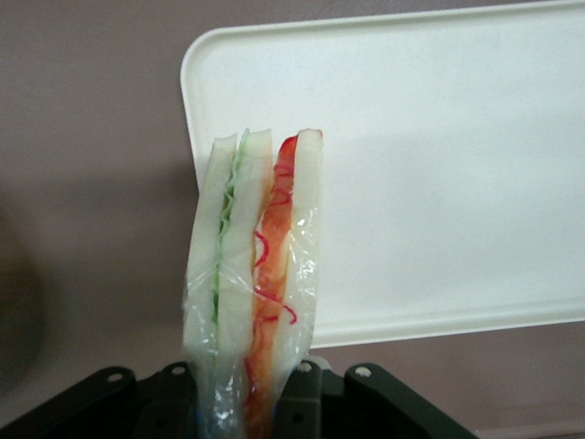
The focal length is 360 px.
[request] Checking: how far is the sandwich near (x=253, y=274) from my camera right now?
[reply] 11.9 cm or so.
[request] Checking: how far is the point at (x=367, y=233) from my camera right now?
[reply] 30.7 cm or so.
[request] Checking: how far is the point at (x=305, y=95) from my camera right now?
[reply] 26.9 cm or so.
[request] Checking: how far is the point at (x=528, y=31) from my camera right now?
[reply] 26.2 cm or so.
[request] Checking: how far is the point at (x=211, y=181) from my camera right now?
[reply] 14.9 cm or so.
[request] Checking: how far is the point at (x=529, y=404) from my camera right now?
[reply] 38.0 cm or so.
